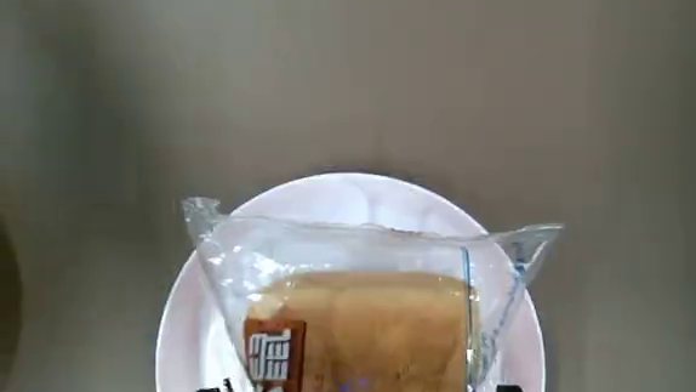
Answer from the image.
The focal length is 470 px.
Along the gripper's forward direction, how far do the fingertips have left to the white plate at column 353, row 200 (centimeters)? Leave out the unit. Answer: 8.7
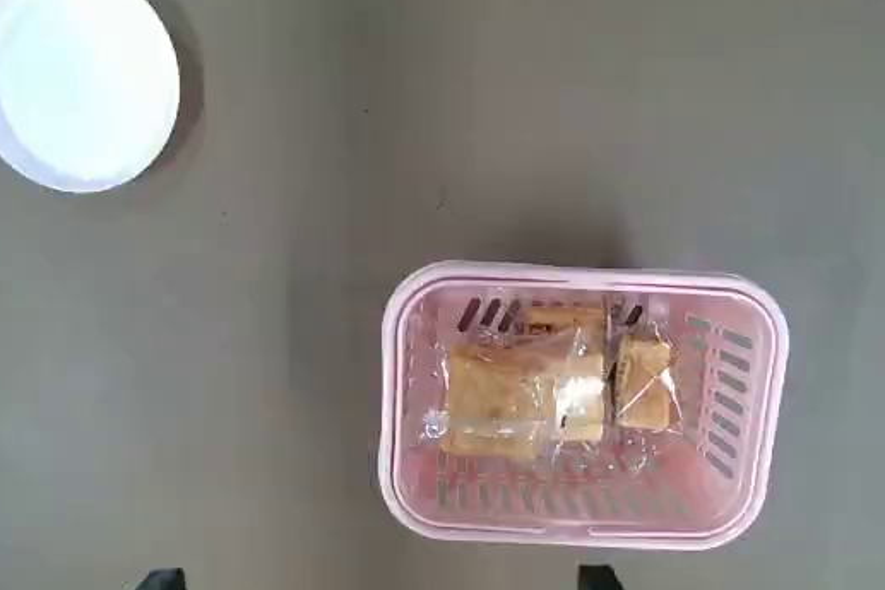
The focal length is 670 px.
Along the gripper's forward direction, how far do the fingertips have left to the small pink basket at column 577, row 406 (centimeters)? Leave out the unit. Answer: 34.5
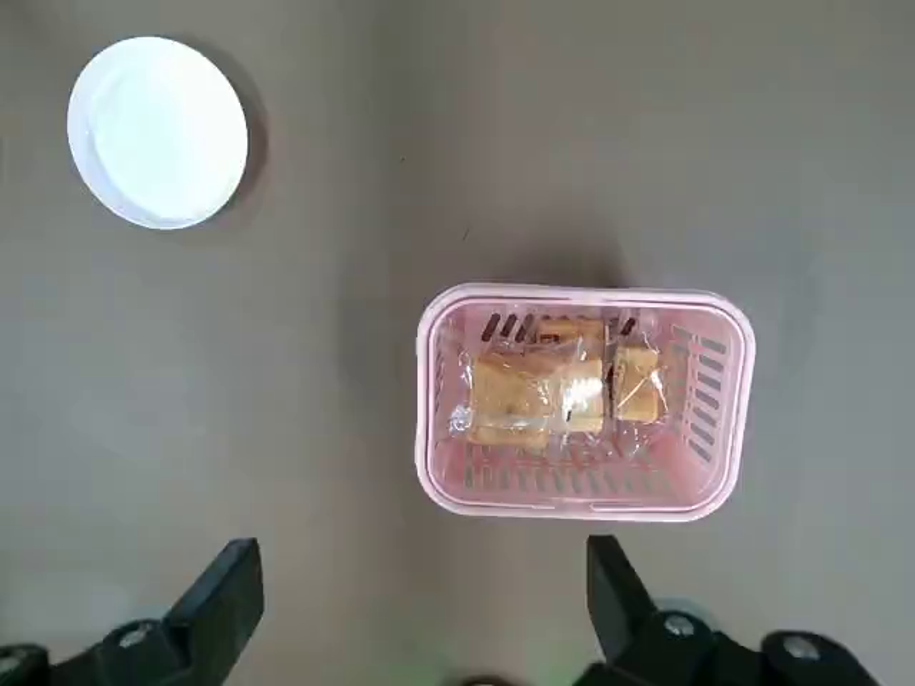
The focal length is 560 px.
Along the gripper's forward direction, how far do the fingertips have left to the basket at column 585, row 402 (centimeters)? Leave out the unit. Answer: 34.2
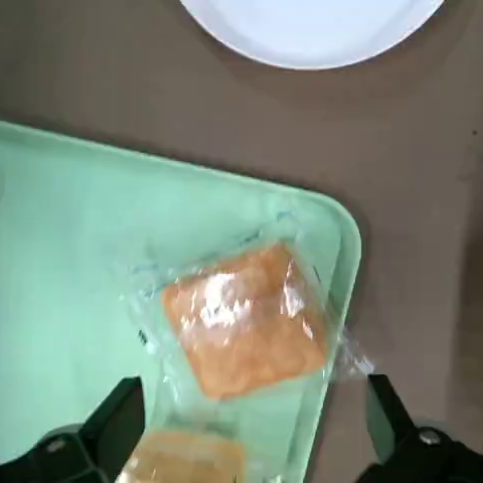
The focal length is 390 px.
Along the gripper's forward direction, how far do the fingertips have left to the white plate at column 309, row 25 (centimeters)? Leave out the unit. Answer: 10.0
